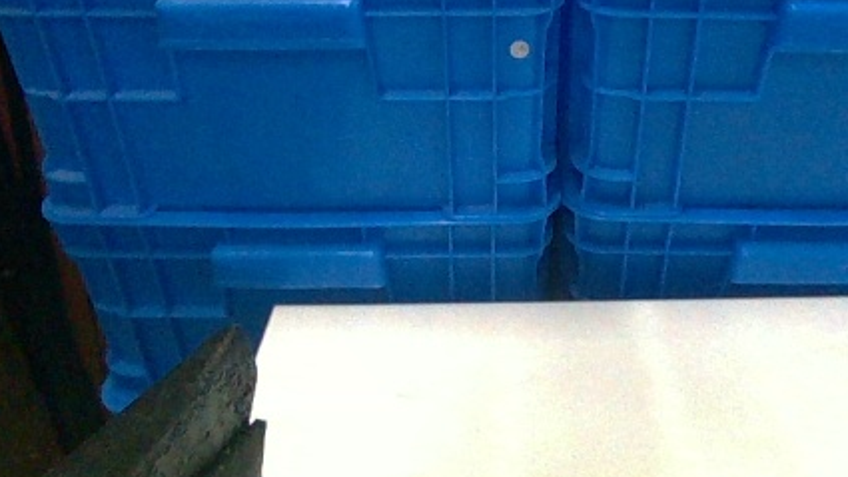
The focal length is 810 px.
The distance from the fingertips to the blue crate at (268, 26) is 34 cm.
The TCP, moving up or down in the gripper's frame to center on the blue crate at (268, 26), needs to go 7 cm down.
